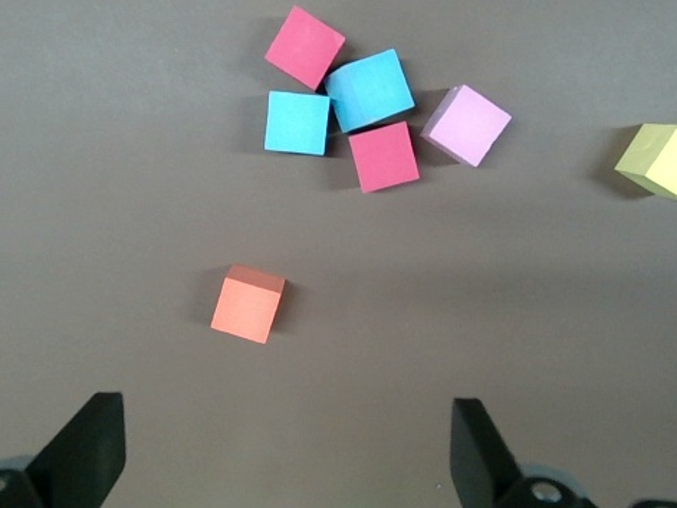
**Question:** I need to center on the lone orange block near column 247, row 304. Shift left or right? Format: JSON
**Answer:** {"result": "left"}

